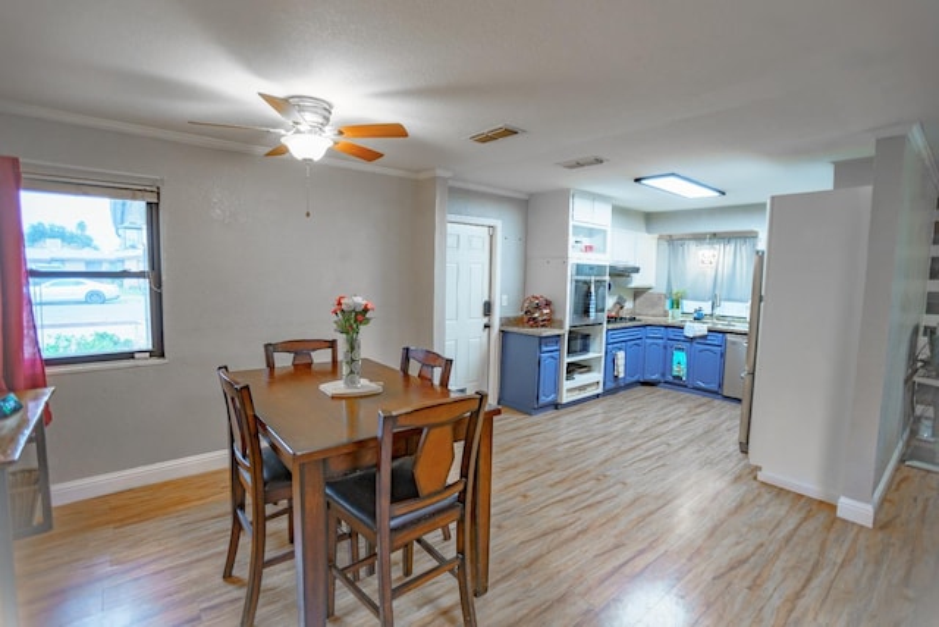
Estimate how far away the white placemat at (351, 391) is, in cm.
230.5
